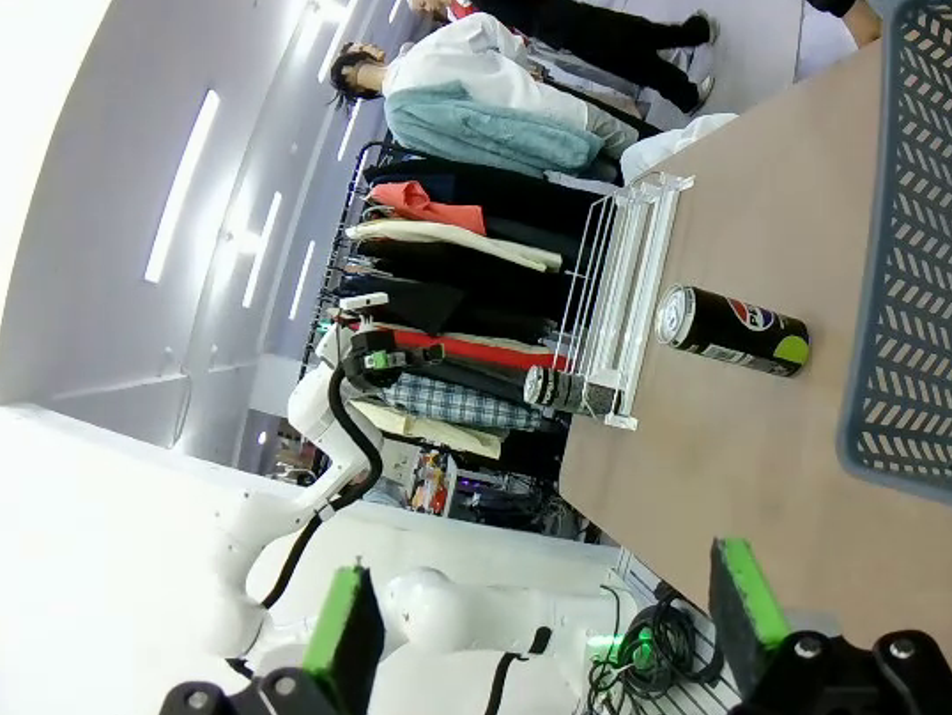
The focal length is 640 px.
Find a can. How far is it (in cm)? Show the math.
Location: (701, 322)
Edge pixels: (725, 360), (741, 302)
Size in the image = √((741 − 725)² + (360 − 302)²) = 60 px
True size ≈ 5.2 cm
Distance = focal length × true size ÷ size in the image = 640 × 5.2 ÷ 60 = 55.5 cm
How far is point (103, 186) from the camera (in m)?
2.333
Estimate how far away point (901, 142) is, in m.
0.332
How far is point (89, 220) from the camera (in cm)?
229.8
